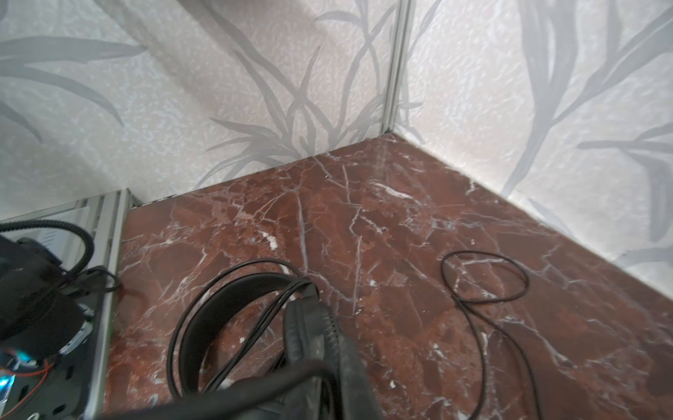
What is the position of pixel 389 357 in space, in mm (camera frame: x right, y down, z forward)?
(76, 168, 290)

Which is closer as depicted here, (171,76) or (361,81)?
(171,76)

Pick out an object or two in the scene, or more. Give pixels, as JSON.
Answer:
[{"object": "thin cable", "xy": [255, 334]}]

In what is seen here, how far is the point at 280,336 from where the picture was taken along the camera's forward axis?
1.011 ft

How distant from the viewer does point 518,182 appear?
50.5cm

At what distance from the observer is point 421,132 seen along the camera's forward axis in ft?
2.272

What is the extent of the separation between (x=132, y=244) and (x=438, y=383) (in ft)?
1.686

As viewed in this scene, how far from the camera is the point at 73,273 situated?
33.7 centimetres

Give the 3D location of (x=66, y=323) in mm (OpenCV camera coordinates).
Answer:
(-311, 125, 282)

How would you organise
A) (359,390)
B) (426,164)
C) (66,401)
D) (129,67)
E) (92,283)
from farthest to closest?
1. (426,164)
2. (129,67)
3. (92,283)
4. (66,401)
5. (359,390)

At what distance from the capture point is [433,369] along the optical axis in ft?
0.924

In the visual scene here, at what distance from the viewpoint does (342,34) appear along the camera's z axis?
0.578 m

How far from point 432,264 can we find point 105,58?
2.132 ft

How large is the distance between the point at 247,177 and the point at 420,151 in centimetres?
46.2

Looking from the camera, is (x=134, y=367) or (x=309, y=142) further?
(x=309, y=142)

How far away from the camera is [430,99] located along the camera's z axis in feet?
2.073

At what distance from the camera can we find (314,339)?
98mm

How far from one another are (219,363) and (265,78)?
53.2 cm
